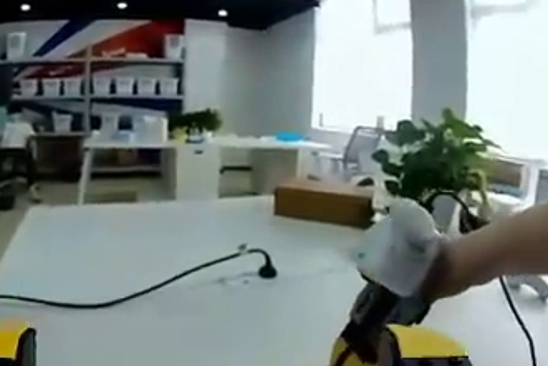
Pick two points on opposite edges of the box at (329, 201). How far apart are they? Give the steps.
Real span ≈ 28.7 cm
Opposite edges: (273, 194), (372, 208)
Span in the image = √((372 − 273)² + (208 − 194)²) = 100 px
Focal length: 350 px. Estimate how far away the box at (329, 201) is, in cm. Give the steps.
Distance = focal length × real span / span in the image = 350 × 28.7 / 100 = 100.5 cm
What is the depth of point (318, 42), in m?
4.594
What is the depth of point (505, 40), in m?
1.966
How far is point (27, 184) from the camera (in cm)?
430.8
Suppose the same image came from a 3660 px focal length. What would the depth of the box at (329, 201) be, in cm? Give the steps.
Distance = focal length × real span / span in the image = 3660 × 28.7 / 100 = 1050.4 cm
